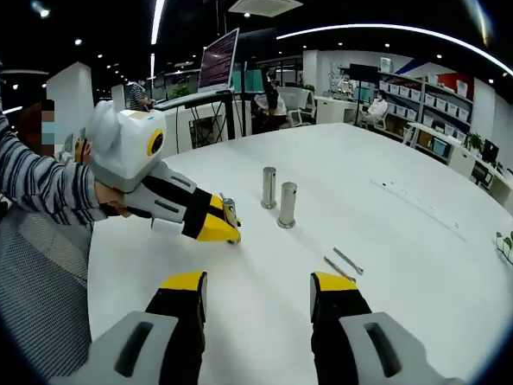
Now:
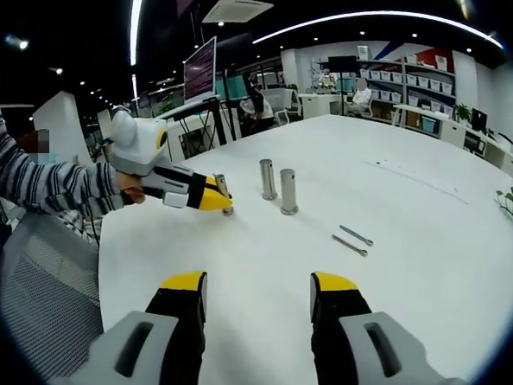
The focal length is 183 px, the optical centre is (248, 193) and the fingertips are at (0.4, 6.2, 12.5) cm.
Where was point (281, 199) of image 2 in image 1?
[279, 211]
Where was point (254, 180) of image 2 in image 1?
[255, 185]
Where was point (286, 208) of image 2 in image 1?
[283, 221]
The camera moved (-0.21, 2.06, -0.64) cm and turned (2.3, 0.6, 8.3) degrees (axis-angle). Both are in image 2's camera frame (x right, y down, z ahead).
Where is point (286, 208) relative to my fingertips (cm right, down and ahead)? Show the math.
Same point in image 1: (283, 221)
Lens distortion: small
Corrected for the turn = (283, 221) rotated by (-2.3, -0.6, -8.3) degrees = (285, 223)
Shift in y = 223 - 208 = 15 px
Pixels from centre = 223 - 193 = 30 px
Depth = (focal length * move down - pixels from centre * move ahead) / shift = (183 * 2.06 - 30 * (-0.64)) / 15 = (376.98 - (-19.2)) / 15 = 396.18 / 15 = 26.4 cm
Right of the camera = (x - centre x) * depth / focal length = (286 - 248) * 26.4 / 183 = 5.5 cm
Down from the camera = (y - centre y) * depth / focal length = (208 - 193) * 26.4 / 183 = 2.2 cm
Offset = (right, down, depth) - fingertips = (5.5, 2.2, 26.4) - (0.4, 6.2, 12.5) = (5.1, -4.0, 13.9) cm
If I closed now, would that point be between the fingertips? no
